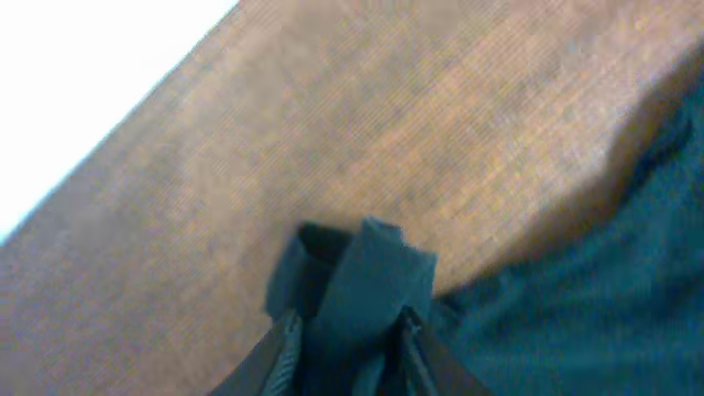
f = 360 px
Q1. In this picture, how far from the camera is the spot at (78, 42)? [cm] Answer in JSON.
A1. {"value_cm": 13.3}

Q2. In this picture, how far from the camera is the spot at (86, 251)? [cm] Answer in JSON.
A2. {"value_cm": 14.8}

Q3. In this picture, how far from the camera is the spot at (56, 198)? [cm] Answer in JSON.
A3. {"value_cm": 15.5}

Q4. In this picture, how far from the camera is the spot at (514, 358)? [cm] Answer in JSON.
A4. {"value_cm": 10.6}

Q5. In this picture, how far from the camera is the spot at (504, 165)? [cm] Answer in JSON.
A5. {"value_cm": 11.6}

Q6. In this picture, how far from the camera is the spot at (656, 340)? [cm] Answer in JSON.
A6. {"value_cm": 9.8}

